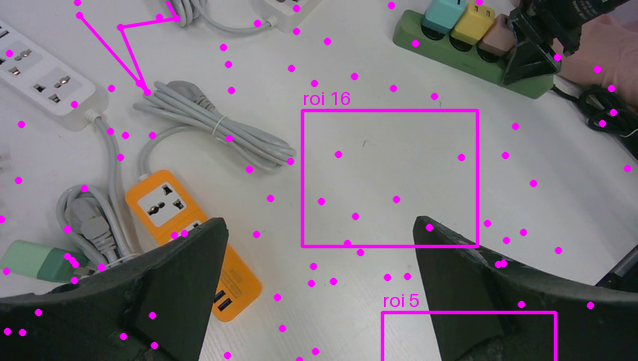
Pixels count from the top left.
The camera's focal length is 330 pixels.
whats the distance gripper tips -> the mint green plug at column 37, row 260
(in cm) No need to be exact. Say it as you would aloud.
twenty-seven centimetres

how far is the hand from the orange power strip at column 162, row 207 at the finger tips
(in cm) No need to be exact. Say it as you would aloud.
twenty-two centimetres

